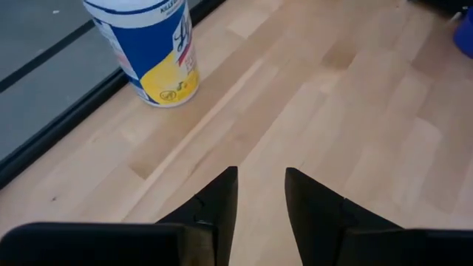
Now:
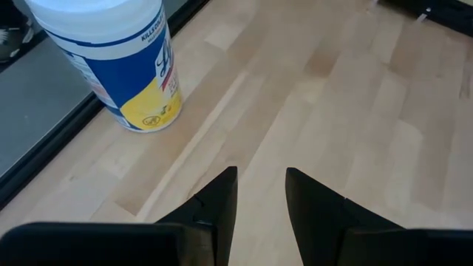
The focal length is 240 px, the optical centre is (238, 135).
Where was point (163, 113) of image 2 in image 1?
[179, 89]
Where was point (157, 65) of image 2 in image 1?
[175, 39]
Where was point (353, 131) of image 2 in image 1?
[365, 124]
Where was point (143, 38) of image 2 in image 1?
[161, 10]
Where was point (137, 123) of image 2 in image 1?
[155, 97]
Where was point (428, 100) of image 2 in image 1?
[452, 101]
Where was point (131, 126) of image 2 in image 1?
[149, 99]
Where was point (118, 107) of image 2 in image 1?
[139, 78]
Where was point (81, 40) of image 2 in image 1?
[108, 7]
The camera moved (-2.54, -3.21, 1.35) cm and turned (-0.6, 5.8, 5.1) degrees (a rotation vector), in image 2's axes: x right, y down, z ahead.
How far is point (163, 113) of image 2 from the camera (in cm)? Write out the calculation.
In image 1: (179, 89)
Lens distortion: small
Corrected for the turn = (179, 89) rotated by (0.6, -5.8, -5.1) degrees = (148, 92)
Disparity in y = 92 - 113 = -21 px
Pixels from centre = 92 - 135 = -43 px
Depth = (focal length × move down - pixels from centre × move ahead) / disparity = (240 × (-3.21) - (-43) × 1.35) / (-21) = (-770.4 - (-58.05)) / (-21) = -712.35 / (-21) = 33.9 cm
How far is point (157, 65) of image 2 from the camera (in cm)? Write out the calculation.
In image 1: (175, 39)
Lens distortion: small
Corrected for the turn = (175, 39) rotated by (0.6, -5.8, -5.1) degrees = (139, 40)
Disparity in y = 40 - 65 = -25 px
Pixels from centre = 40 - 135 = -95 px
Depth = (focal length × move down - pixels from centre × move ahead) / disparity = (240 × (-3.21) - (-95) × 1.35) / (-25) = (-770.4 - (-128.25)) / (-25) = -642.15 / (-25) = 25.7 cm
